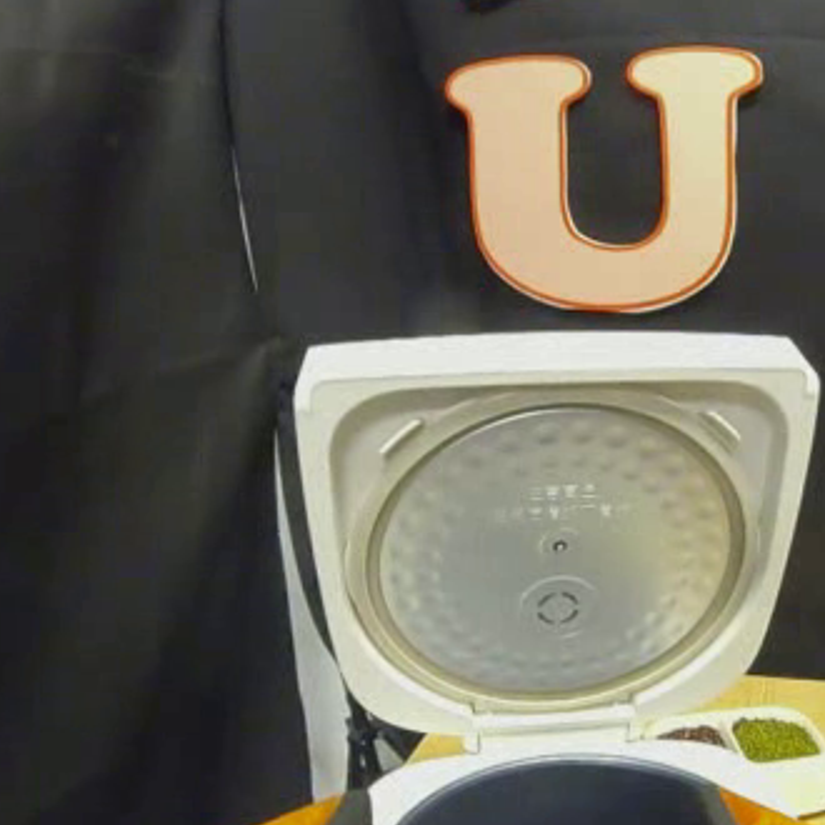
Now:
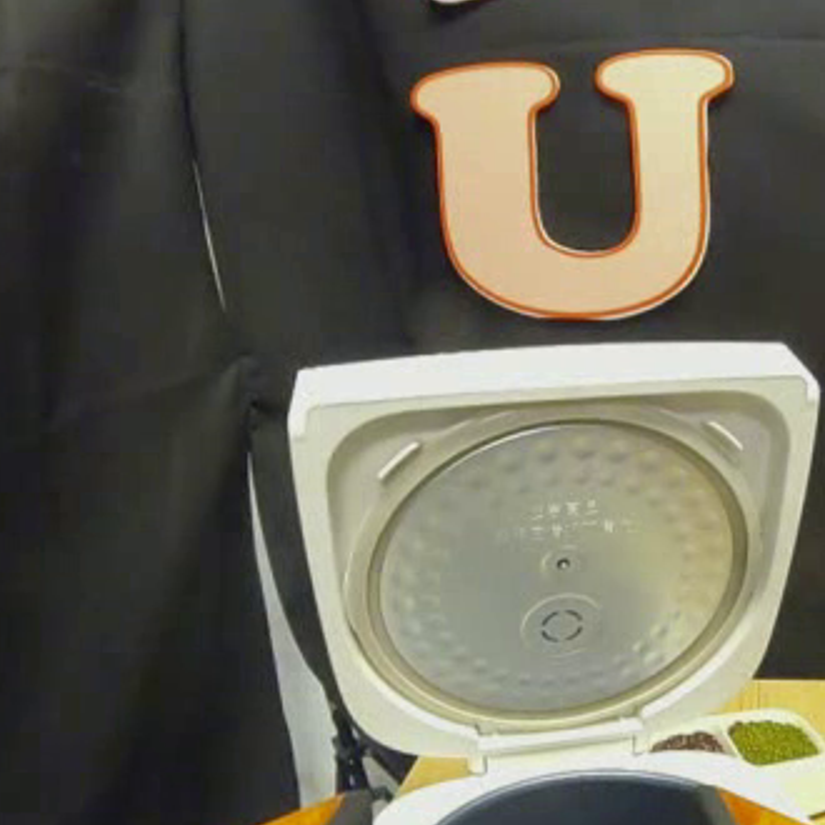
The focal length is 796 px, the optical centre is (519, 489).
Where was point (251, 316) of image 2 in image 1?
[281, 298]
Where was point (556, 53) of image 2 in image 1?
[588, 48]
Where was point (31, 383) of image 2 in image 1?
[61, 358]
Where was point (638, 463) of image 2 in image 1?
[636, 449]
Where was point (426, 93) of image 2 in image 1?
[460, 84]
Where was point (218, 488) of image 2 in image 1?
[244, 468]
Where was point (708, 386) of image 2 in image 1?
[708, 375]
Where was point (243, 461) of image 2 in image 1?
[270, 441]
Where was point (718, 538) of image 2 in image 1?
[715, 528]
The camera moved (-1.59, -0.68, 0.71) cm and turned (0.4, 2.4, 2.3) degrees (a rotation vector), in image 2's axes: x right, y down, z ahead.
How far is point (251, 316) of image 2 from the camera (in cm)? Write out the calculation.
Same point in image 1: (281, 298)
Lens distortion: too large to triangulate
Estimated depth ≈ 93.1 cm
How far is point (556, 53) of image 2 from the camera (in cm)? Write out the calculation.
Same point in image 1: (588, 48)
Lens distortion: too large to triangulate
Estimated depth ≈ 69.7 cm
